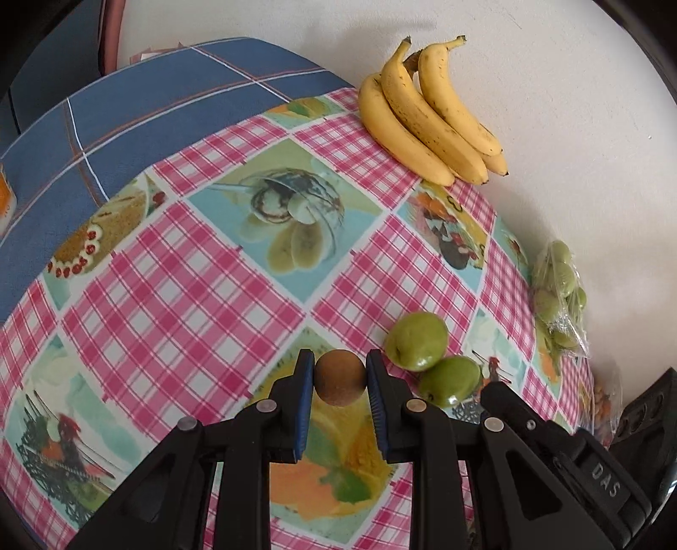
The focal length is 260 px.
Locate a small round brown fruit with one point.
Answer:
[339,378]

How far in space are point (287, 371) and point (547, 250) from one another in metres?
0.380

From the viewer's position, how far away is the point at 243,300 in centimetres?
15.1

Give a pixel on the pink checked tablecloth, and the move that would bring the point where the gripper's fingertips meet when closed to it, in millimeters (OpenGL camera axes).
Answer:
(177,305), offset (-94, 26, -2)

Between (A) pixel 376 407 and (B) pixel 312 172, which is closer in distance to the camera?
(A) pixel 376 407

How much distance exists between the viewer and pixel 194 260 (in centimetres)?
14.5

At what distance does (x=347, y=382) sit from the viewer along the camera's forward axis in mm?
108

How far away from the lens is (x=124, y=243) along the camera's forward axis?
0.419ft

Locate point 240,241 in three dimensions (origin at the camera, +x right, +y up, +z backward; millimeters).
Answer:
(-65, 33, -162)

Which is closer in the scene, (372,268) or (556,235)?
(372,268)

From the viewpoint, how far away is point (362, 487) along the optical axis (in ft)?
0.444

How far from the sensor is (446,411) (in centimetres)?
18.0

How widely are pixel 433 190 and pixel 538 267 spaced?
19.7 cm

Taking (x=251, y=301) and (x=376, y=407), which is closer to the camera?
(x=376, y=407)

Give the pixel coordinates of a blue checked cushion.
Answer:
(140, 109)

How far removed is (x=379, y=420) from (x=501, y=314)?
0.234m

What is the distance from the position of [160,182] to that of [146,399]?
152 mm

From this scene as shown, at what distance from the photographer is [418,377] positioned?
175mm

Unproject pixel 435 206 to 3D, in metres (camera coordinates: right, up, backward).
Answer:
(0.108, 0.094, -0.263)

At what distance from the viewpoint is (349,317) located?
0.175 metres
